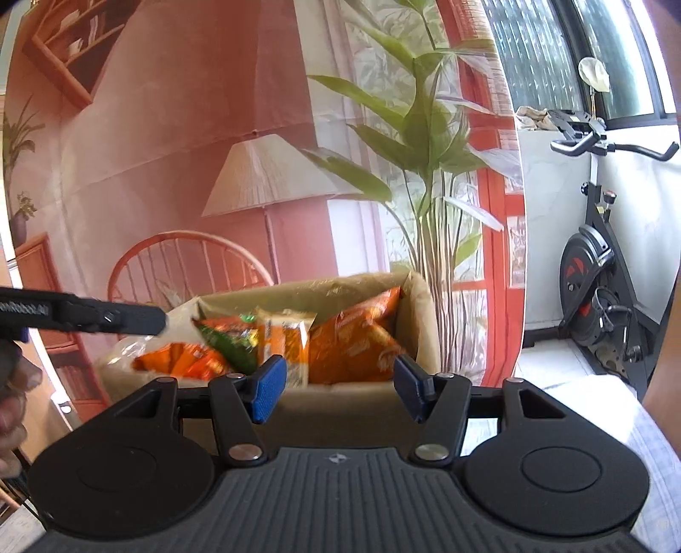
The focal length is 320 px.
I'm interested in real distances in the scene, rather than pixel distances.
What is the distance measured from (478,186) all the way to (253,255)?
42.5 cm

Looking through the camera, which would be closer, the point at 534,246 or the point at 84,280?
the point at 84,280

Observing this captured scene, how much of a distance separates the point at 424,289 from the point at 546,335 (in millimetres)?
1379

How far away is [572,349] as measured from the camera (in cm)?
113.3

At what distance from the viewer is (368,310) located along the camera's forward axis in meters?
0.271

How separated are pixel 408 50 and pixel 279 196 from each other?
0.357 m

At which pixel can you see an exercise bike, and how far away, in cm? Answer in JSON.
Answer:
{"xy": [596, 276], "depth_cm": 85.9}

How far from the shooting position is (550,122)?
1.107 m

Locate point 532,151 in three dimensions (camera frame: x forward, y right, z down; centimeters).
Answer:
(117.9, 90.2, -62.4)

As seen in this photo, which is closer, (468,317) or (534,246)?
(468,317)

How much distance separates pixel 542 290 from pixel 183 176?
1.582m

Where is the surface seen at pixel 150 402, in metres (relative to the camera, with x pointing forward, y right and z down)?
(0.077, -0.055, 0.034)

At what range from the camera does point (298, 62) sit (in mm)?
446

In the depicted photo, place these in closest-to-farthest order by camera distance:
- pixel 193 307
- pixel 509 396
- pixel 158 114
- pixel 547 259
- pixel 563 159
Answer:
pixel 509 396 < pixel 193 307 < pixel 158 114 < pixel 563 159 < pixel 547 259

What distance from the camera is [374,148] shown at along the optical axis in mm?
503

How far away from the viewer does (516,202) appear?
0.529 metres

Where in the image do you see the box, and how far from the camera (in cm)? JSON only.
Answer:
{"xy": [349, 408], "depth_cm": 15.7}

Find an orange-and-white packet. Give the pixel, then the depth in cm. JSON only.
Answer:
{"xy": [284, 340], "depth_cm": 25.9}

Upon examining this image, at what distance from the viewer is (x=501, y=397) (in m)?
0.081

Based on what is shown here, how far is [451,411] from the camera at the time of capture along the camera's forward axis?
7.2 centimetres

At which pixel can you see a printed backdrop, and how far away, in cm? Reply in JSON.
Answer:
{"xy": [191, 170], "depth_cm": 49.7}
